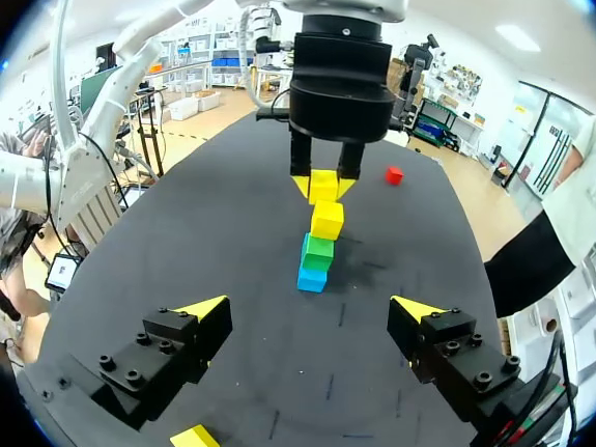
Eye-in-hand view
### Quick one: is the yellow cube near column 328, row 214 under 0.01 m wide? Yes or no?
no

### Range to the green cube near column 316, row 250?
9.2 in.

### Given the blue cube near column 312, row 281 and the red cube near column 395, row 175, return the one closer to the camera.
Closer: the blue cube

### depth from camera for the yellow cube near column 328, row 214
9.1 in from the camera.

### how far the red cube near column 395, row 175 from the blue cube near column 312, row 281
Just about 13.1 in.

